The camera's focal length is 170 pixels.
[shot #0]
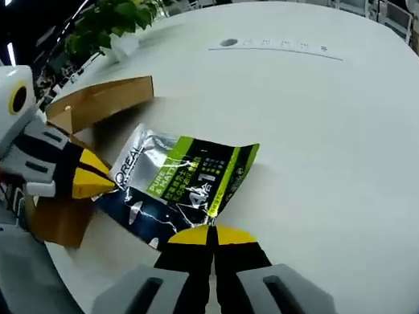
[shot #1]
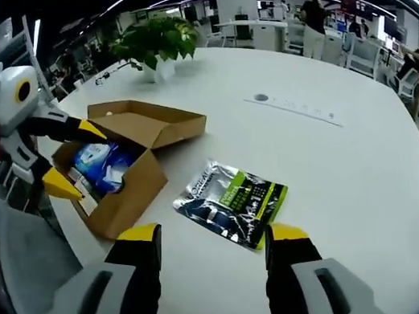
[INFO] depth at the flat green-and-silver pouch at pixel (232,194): 27.5 centimeters
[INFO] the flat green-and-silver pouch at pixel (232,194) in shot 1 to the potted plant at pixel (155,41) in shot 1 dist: 58.9 centimeters
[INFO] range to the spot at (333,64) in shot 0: 20.6 centimeters
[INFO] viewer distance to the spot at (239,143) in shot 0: 18.7 centimeters
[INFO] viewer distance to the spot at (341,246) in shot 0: 10.2 centimeters
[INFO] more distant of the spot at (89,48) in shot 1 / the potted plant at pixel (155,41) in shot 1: the spot at (89,48) in shot 1
